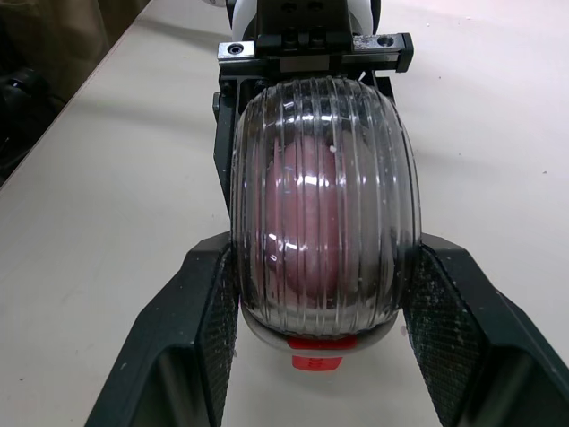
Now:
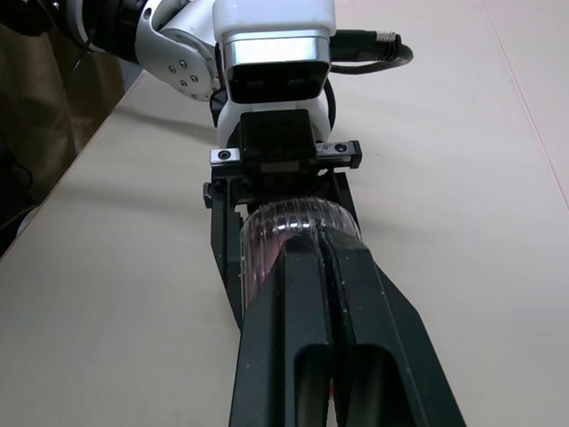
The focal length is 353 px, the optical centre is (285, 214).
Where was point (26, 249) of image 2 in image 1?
[37, 165]
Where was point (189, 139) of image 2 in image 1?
[215, 53]
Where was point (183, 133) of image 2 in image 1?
[208, 46]
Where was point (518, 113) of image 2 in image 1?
out of view
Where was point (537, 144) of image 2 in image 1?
out of view
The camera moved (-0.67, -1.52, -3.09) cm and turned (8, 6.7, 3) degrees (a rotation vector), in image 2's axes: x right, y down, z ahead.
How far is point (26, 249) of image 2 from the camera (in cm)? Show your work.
Same point in image 1: (37, 165)
Lens distortion: small
With the camera's turn undone = (37, 165) rotated by (-8, -6.7, -3) degrees = (-29, 228)
Parallax in x = -29 - 26 = -55 px
Pixels from centre = -29 - 285 = -314 px
Depth = (focal length × move right - pixels from centre × move ahead) / parallax = (353 × (-0.67) - (-314) × (-3.09)) / (-55) = (-236.51 - 970.26) / (-55) = -1206.77 / (-55) = 21.9 cm
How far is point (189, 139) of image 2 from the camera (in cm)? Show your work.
Same point in image 1: (215, 53)
Lens distortion: small
With the camera's turn undone = (215, 53) rotated by (-8, -6.7, -3) degrees = (169, 110)
Parallax in y = 110 - 139 = -29 px
Pixels from centre = 110 - 214 = -104 px
Depth = (focal length × move down - pixels from centre × move ahead) / parallax = (353 × (-1.52) - (-104) × (-3.09)) / (-29) = (-536.56 - 321.36) / (-29) = -857.92 / (-29) = 29.6 cm
